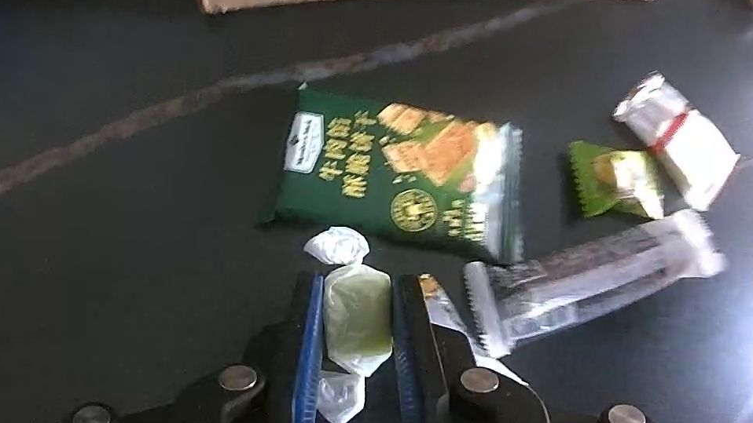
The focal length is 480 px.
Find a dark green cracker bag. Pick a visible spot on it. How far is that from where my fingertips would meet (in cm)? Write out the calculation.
Where the fingertips would meet: at (356, 292), depth ≈ 13.1 cm
Dark green cracker bag: at (399, 176), depth ≈ 16.0 cm
Forward = object depth - fingertip depth = 16.0 - 13.1 = 2.9 cm
Right of the fingertips ≈ 1.4 cm
Down from the fingertips ≈ -3.2 cm
Straight-line distance = √(forward² + right² + down²) = √(2.9² + 1.4² + (-3.2)²) = 4.5 cm
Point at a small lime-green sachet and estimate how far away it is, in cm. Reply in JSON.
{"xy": [611, 180], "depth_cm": 16.4}
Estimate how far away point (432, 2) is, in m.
0.200
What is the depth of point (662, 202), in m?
0.175
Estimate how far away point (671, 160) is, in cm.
17.7
